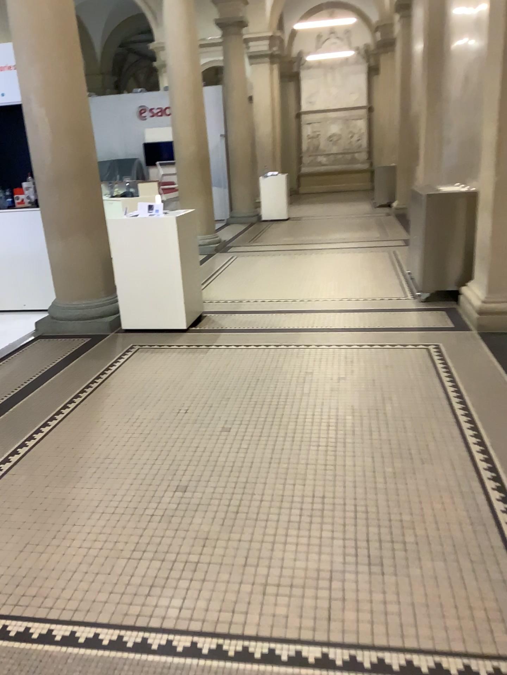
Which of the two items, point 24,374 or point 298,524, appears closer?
point 298,524

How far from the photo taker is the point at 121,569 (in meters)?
2.06

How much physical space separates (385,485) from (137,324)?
9.95 ft

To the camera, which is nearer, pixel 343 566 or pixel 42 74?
pixel 343 566

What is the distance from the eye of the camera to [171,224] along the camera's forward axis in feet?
15.4

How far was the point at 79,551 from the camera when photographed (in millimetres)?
2172

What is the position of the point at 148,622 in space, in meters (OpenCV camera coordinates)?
(-0.34, 0.95, 1.81)

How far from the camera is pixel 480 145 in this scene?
4379mm

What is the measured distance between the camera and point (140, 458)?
9.31 feet

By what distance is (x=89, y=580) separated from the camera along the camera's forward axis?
2.02m

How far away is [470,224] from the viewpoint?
473 centimetres

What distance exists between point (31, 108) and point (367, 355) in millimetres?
3337

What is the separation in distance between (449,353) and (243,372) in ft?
4.89

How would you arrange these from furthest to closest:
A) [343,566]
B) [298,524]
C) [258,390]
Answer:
[258,390] > [298,524] > [343,566]

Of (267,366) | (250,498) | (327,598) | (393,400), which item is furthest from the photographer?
(267,366)

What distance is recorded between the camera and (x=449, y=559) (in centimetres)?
201

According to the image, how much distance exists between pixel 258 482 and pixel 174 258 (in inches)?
104

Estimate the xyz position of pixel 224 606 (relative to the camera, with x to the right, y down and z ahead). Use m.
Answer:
(-0.09, 0.92, 1.85)

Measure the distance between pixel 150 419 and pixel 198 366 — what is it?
86 cm

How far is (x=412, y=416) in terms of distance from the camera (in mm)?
3102

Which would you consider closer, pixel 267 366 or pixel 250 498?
pixel 250 498

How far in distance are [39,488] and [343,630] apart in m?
1.57

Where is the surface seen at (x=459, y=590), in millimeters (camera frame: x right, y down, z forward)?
(690, 869, 1860)
